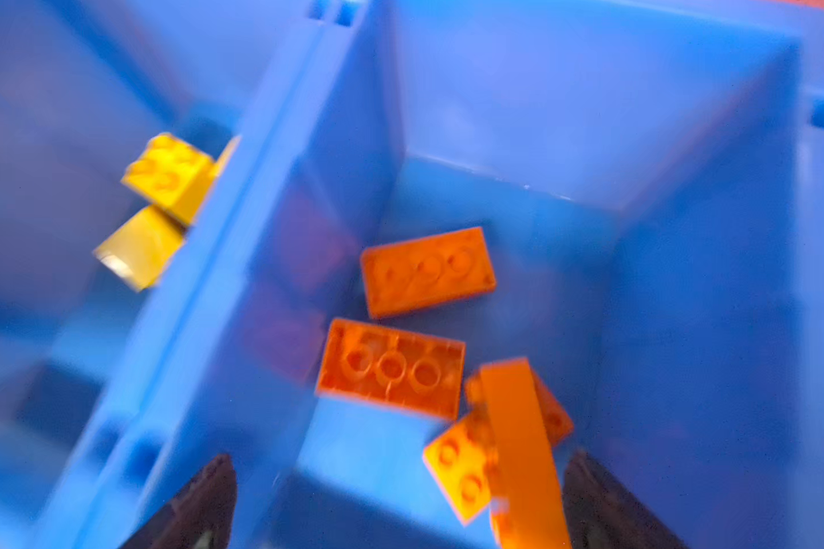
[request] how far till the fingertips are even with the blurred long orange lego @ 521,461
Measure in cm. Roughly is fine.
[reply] 3cm
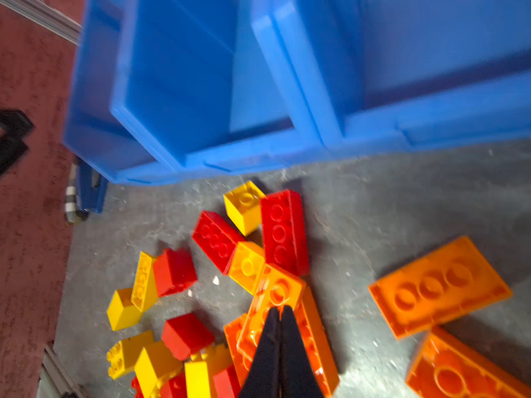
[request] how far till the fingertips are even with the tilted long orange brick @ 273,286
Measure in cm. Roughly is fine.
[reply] 6cm
